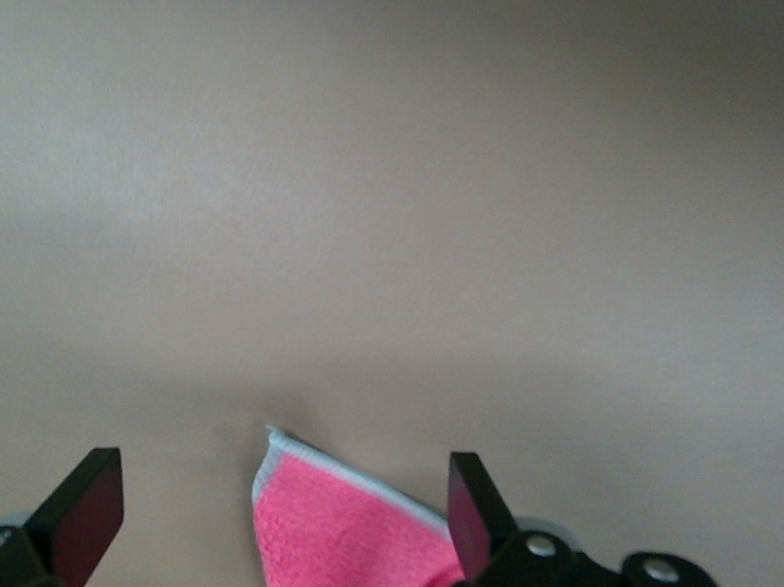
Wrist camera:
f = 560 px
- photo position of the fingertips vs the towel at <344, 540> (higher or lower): higher
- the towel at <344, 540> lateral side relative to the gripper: right
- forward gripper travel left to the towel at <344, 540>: 5.3 cm
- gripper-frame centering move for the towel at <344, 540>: right 1.8 cm, then down 5.8 cm
